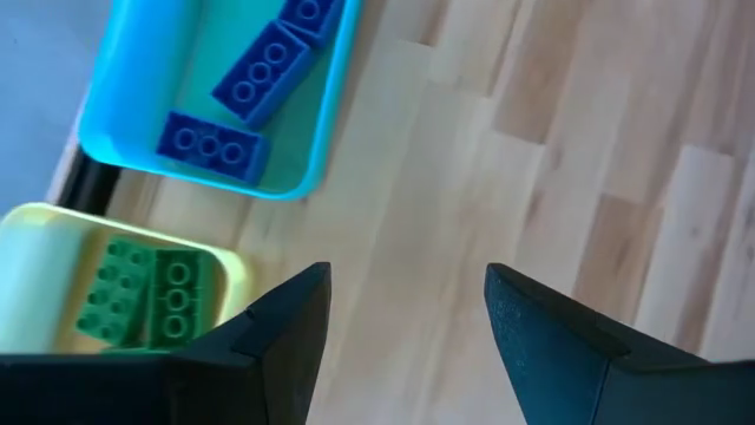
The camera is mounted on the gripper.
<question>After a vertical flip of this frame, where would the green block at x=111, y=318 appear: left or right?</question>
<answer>left</answer>
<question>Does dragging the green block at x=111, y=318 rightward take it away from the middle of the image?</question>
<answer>no</answer>
